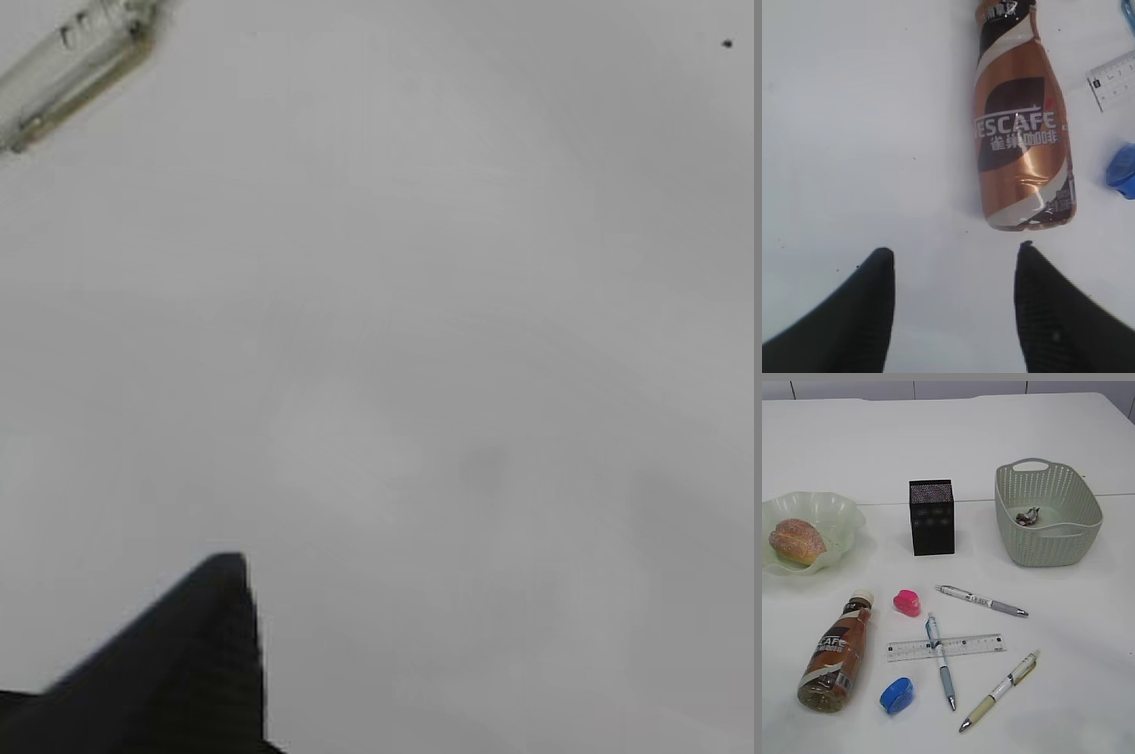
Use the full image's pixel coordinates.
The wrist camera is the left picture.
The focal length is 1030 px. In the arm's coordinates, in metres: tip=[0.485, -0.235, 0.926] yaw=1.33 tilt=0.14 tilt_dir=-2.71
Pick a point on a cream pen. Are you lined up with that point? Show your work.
Cream pen: pixel (1, 102)
Going straight down, the gripper lands at: (558, 293)
Error right in the image ≈ -0.128 m
Error up in the image ≈ 0.044 m
Image right, in the arm's axes = (cos(yaw), sin(yaw)) = (cos(1.33), sin(1.33)) = (0.238, 0.971)
Image up, in the arm's axes = (-sin(yaw), cos(yaw)) = (-0.971, 0.238)
Move = error right × image right + error up × image up = -0.128 × (0.238, 0.971) + 0.044 × (-0.971, 0.238) = (-0.073, -0.114) m
New position = tip + move = (0.485, -0.235) + (-0.073, -0.114) = (0.412, -0.349) m
Length of the move = √((-0.073)² + (-0.114)²) = 0.135 m
Lined up (within 0.02 m)? 0.135 ≥ 0.02, so no
